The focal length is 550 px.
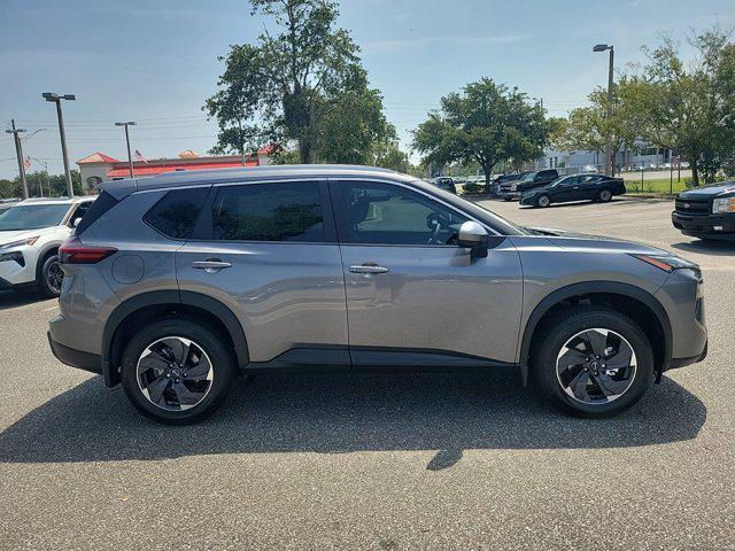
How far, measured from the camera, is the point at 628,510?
274cm

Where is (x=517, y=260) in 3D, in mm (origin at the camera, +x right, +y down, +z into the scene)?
(985, -102, 3609)

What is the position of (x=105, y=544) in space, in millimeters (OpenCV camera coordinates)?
(-1248, 1281, 2613)

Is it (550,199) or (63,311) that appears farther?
(550,199)

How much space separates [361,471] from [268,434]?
81 cm

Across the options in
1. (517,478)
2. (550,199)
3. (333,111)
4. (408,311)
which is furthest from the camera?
(333,111)

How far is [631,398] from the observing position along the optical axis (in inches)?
146

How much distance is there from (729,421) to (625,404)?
665mm

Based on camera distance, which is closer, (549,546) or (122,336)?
(549,546)

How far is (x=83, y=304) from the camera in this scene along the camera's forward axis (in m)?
3.78

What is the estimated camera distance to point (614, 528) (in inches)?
103

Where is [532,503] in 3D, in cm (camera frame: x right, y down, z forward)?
(85, 117, 283)

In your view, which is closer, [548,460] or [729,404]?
[548,460]

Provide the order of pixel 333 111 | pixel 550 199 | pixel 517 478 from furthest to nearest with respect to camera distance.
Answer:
pixel 333 111, pixel 550 199, pixel 517 478

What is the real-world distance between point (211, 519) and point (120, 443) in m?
1.21

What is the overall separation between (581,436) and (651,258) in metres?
1.28

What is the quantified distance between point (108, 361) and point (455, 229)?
2.57 meters

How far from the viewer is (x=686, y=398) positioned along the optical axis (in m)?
4.02

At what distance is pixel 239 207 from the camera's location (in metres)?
3.86

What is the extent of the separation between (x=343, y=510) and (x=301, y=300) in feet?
4.49

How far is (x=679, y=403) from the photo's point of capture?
3.95m

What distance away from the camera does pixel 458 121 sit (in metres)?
44.3

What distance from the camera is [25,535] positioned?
106 inches
